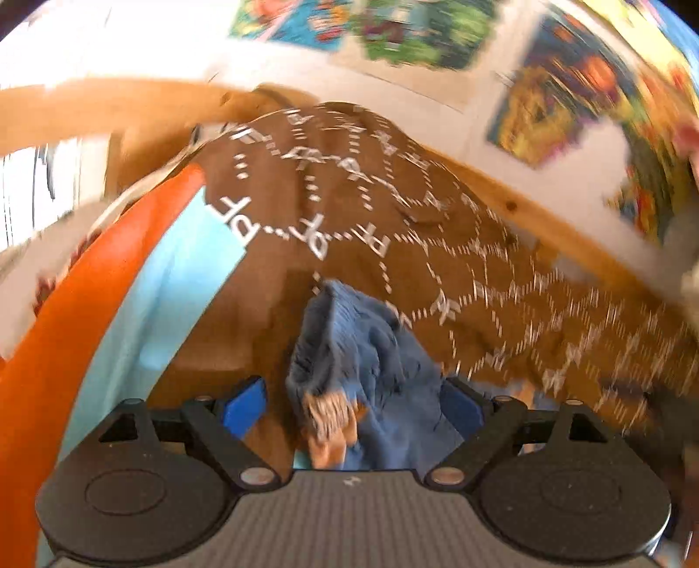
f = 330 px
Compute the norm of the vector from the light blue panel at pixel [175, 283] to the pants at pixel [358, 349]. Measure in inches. 4.2 inches
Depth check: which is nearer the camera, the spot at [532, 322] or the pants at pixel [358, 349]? the pants at pixel [358, 349]
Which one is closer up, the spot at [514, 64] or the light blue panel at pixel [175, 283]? the light blue panel at pixel [175, 283]
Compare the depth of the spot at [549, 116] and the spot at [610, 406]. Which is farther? the spot at [549, 116]
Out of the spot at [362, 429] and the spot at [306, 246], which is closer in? the spot at [362, 429]
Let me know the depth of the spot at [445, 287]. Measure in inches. 12.5 inches
